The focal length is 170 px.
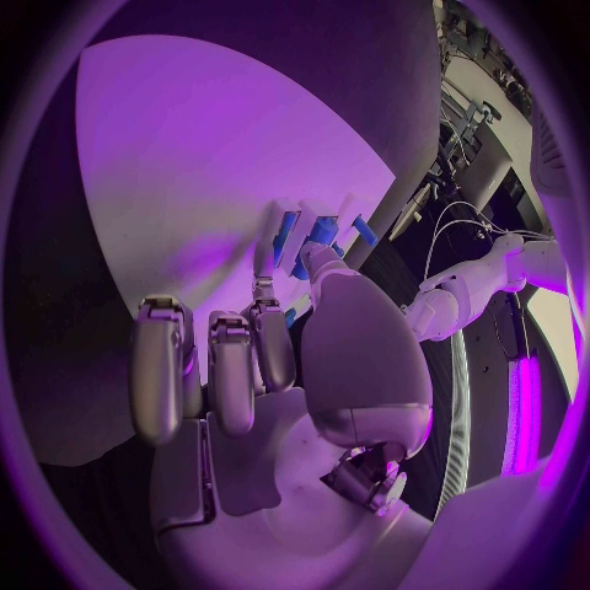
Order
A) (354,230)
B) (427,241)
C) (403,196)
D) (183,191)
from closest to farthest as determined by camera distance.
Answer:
(183,191) → (354,230) → (403,196) → (427,241)

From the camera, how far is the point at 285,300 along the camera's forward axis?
288mm

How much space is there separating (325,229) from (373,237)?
124mm

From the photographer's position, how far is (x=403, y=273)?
202.2 cm

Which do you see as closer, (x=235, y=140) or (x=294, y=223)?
(x=235, y=140)

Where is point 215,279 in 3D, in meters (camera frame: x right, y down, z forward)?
(-0.061, -0.010, 0.128)

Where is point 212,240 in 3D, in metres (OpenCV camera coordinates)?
(-0.052, -0.028, 0.100)

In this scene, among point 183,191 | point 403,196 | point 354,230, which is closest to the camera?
point 183,191

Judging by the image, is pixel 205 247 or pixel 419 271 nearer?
pixel 205 247

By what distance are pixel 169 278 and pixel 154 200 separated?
0.046 meters

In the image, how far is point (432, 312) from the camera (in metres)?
0.250

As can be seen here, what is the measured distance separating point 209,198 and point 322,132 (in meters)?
0.087

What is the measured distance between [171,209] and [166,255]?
0.081ft

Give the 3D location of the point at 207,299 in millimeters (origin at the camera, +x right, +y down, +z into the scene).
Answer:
(-74, 4, 136)

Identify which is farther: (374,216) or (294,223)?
(374,216)

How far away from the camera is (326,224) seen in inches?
5.66

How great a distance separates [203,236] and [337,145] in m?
0.119

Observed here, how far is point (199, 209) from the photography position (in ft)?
0.262

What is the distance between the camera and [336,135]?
0.106 meters

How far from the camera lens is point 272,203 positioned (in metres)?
0.116

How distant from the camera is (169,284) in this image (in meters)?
0.094

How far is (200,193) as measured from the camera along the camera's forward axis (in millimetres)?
74

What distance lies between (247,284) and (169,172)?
0.119 m
